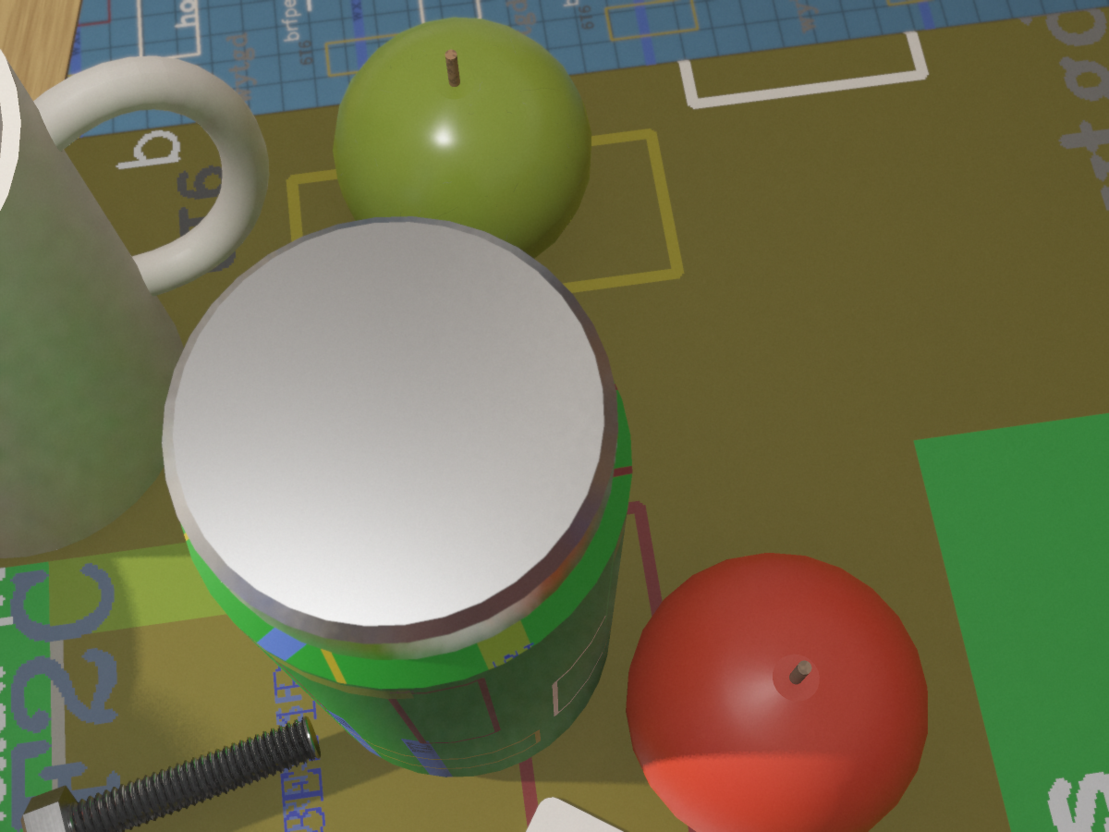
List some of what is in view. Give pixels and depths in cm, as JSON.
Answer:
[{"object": "jar", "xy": [408, 485], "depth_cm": 18.6}]

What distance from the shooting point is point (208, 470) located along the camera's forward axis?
0.615 ft

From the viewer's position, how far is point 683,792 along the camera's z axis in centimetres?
26.7

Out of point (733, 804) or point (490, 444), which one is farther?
point (733, 804)

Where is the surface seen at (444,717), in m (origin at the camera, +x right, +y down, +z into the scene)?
(-0.018, 0.048, 0.224)

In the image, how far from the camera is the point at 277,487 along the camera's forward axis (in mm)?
186

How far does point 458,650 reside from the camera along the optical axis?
19.5cm

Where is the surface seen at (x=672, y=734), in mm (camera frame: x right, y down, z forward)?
(22, 60, 265)

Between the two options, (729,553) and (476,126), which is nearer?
(476,126)

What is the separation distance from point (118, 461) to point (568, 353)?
0.503 ft

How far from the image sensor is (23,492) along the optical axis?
291 millimetres

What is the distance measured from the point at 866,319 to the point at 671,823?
13.0 cm

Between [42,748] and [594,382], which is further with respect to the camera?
[42,748]

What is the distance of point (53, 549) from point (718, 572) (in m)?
0.155

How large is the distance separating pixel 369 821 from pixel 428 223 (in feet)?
0.514

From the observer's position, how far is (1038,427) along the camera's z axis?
334 millimetres

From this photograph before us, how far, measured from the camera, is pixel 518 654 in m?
0.199

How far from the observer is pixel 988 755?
0.307 m
